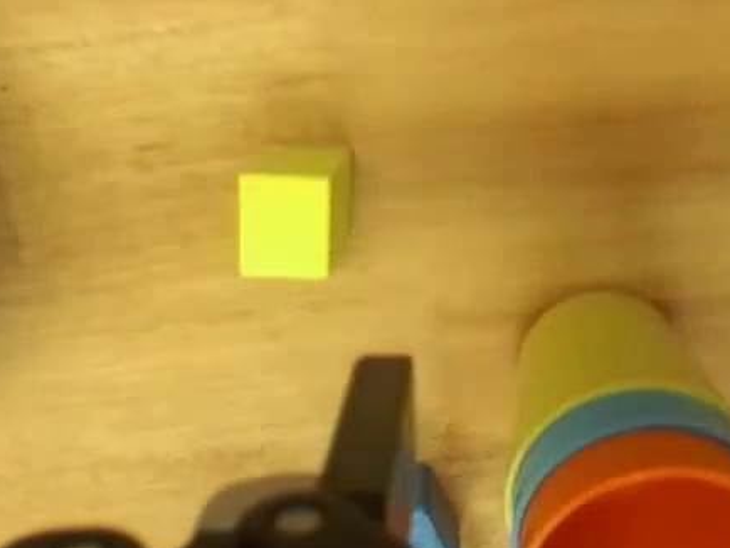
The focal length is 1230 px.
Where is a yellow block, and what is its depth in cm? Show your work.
Location: (296, 187)
Opposite edges: (296, 148), (296, 278)
Size in pixels = 278 - 148 = 130 px
Real size ≈ 4.1 cm
Distance from the camera = focal length × real size / size in pixels = 1230 × 4.1 / 130 = 38.8 cm
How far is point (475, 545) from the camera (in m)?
0.474
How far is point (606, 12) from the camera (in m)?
0.390
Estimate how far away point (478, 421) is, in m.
0.450
